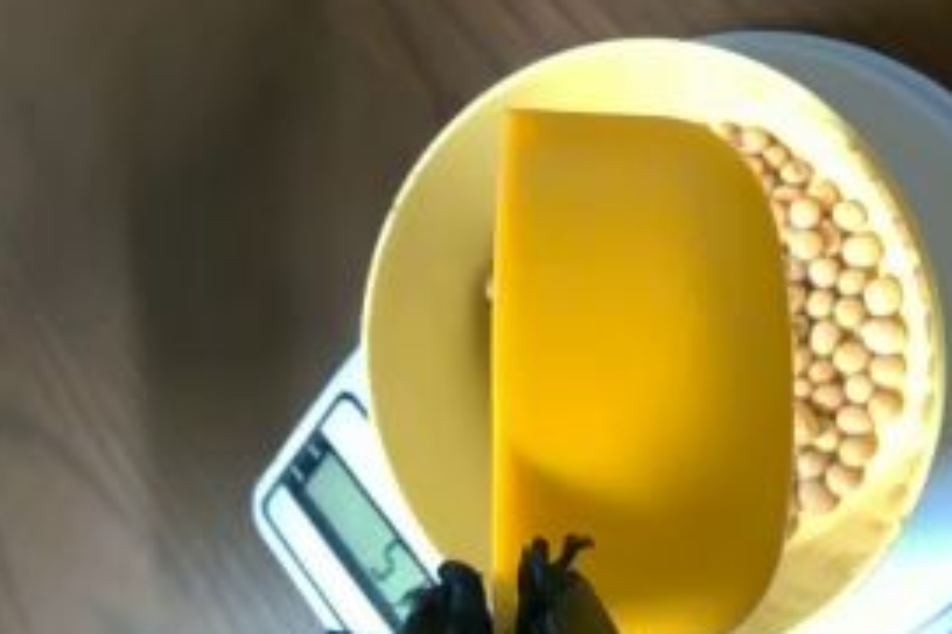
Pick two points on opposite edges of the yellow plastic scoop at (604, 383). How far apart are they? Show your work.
Actual span ≈ 3.2 cm
Edges: (495, 383), (789, 383)
Span in pixels = 789 - 495 = 294 px
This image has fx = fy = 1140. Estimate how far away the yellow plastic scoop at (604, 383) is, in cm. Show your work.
Distance from the camera = focal length · actual span / span in pixels = 1140 · 3.2 / 294 = 12.4 cm
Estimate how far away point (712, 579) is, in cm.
11.4
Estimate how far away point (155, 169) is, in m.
0.391
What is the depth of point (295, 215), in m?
0.360
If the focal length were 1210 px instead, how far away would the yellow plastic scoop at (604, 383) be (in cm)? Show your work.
Distance from the camera = focal length · actual span / span in pixels = 1210 · 3.2 / 294 = 13.2 cm
